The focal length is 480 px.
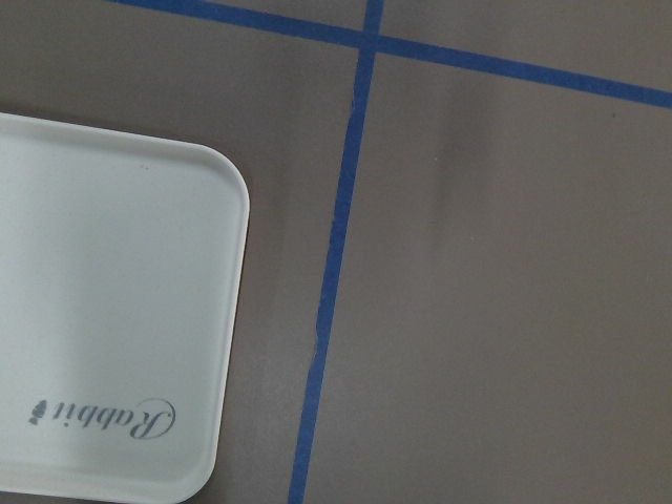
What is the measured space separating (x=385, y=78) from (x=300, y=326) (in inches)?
6.43

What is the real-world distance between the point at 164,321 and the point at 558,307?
10.02 inches

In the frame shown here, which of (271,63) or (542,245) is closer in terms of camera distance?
(271,63)

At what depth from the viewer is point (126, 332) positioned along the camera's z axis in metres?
0.30

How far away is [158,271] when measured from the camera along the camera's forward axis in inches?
11.70

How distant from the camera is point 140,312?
299 mm

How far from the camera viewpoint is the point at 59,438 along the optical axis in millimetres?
303

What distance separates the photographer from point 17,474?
30.2 centimetres

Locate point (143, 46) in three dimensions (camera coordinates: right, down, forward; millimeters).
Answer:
(-114, -120, 285)

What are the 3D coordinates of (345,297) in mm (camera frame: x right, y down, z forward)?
(6, 30, 310)

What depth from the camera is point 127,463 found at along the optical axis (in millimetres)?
308

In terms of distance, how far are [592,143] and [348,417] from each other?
0.24m

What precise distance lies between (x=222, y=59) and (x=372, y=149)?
0.10 metres

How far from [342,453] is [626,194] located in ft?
0.83

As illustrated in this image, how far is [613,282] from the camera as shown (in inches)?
12.67

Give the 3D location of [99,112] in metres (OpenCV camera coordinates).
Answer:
(-0.140, -0.081, 0.287)

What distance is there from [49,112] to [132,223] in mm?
80

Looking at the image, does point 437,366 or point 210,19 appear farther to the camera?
point 437,366

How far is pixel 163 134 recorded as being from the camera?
0.955ft

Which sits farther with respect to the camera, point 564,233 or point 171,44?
point 564,233

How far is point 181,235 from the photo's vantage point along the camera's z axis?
0.30 meters
